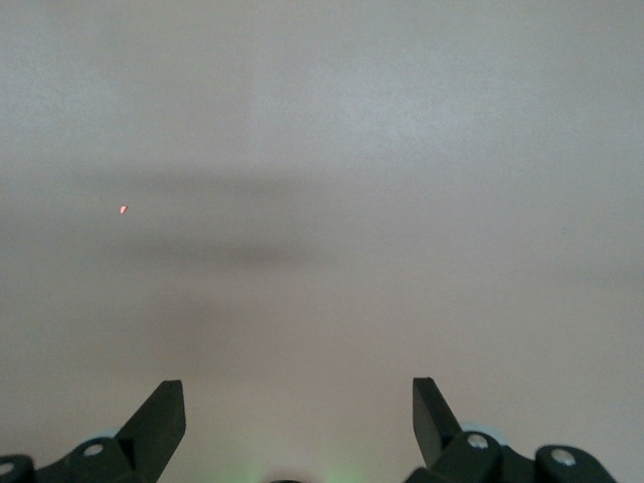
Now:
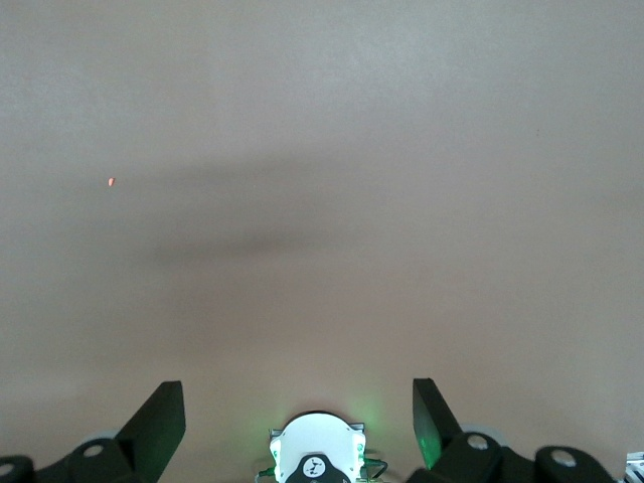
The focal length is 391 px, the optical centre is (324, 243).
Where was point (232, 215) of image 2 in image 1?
[243, 264]
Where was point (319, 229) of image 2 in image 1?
[330, 293]
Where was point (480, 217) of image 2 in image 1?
[495, 305]
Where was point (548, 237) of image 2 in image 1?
[560, 336]
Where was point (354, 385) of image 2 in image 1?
[337, 460]
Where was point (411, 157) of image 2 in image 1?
[435, 235]
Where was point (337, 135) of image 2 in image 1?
[365, 201]
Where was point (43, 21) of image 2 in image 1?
[90, 43]
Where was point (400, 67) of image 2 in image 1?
[439, 147]
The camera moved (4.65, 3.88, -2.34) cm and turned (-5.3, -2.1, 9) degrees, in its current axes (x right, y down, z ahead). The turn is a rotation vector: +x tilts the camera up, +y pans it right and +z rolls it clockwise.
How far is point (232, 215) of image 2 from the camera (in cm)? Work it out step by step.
Same point in image 1: (243, 264)
Lens distortion: small
With the camera's turn undone = (243, 264) rotated by (5.3, 2.1, -9) degrees = (259, 239)
Shift in x = 259 - 232 = 27 px
Pixels from centre = 259 - 324 = -65 px
Depth = (focal length × move right - pixels from centre × move ahead) / shift = (391 × 4.65 - (-65) × (-2.34)) / 27 = (1818.15 - 152.1) / 27 = 1666.05 / 27 = 61.7 cm
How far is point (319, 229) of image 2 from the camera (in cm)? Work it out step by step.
Same point in image 1: (330, 293)
Lens distortion: small
With the camera's turn undone = (330, 293) rotated by (5.3, 2.1, -9) degrees = (349, 254)
Shift in x = 349 - 319 = 30 px
Pixels from centre = 349 - 324 = 25 px
Depth = (focal length × move right - pixels from centre × move ahead) / shift = (391 × 4.65 - 25 × (-2.34)) / 30 = (1818.15 - (-58.5)) / 30 = 1876.65 / 30 = 62.6 cm
